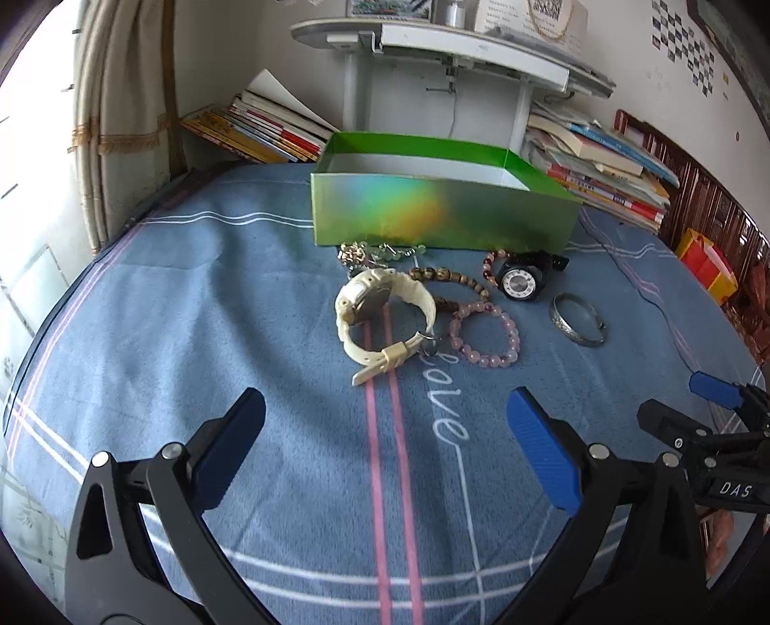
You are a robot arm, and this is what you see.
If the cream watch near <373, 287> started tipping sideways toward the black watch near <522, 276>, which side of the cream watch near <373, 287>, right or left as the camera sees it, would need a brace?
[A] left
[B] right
B
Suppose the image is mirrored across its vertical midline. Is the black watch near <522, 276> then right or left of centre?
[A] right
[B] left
B
